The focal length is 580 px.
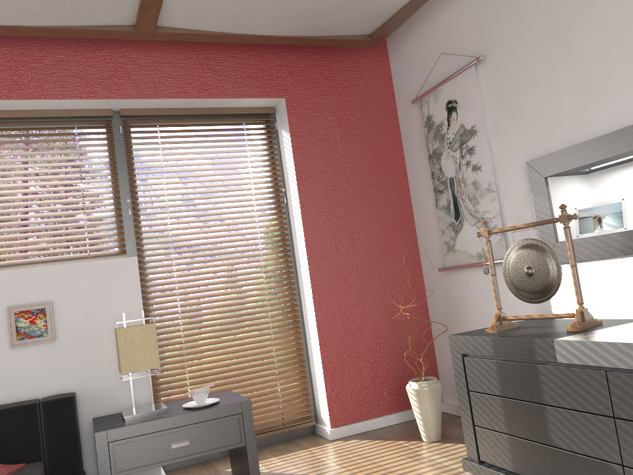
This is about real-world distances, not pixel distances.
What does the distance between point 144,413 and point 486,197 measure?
6.76ft

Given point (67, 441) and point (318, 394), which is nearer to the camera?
point (67, 441)

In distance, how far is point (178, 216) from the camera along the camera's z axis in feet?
11.3

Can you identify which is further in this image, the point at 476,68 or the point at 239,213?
the point at 239,213

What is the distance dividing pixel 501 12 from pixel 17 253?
286cm

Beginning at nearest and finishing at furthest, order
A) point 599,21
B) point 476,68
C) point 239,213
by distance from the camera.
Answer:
1. point 599,21
2. point 476,68
3. point 239,213

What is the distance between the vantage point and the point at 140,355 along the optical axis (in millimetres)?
2735

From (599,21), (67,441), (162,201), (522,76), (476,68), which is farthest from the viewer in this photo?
(162,201)

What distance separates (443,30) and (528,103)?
0.84 meters

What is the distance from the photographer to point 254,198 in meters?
3.66

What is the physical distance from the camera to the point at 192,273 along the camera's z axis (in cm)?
345

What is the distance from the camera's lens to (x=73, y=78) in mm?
3165

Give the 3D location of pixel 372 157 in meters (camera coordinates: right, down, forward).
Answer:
(0.37, -0.53, 3.81)

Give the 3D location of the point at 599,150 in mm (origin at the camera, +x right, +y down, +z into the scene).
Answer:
(1199, -367, 2461)

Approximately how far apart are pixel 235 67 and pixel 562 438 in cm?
266

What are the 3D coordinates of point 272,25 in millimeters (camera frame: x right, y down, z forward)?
(-241, -1158, 3155)

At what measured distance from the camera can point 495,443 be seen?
2437 mm

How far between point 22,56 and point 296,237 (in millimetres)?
1839

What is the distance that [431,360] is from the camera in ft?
12.4

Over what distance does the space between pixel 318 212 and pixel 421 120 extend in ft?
2.91

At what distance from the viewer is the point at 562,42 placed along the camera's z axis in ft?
8.55

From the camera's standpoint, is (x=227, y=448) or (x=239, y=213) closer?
(x=227, y=448)

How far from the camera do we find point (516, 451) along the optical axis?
91.3 inches
